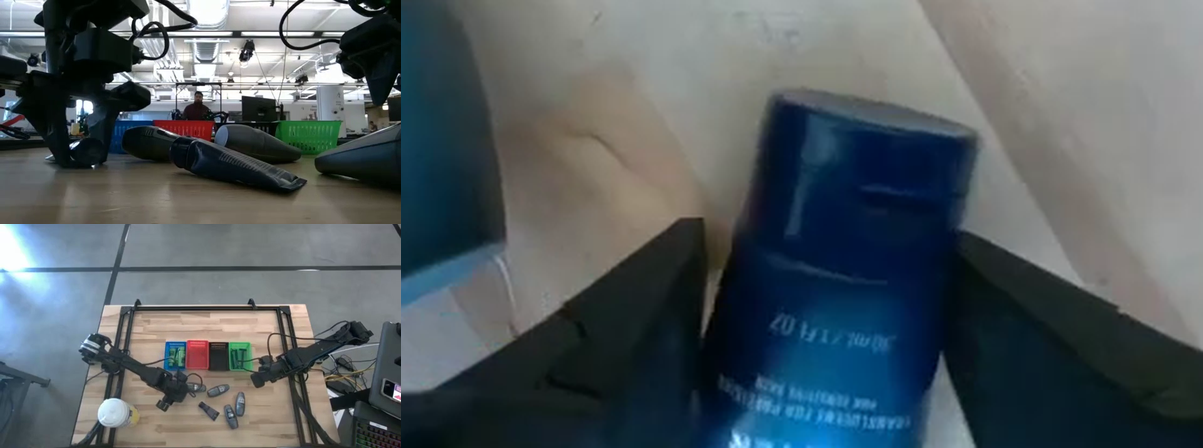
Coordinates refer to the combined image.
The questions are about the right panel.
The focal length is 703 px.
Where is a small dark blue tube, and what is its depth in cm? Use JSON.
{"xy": [847, 273], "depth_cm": 8.4}
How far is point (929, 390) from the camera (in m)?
0.090
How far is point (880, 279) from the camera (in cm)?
8.4
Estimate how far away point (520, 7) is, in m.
0.112
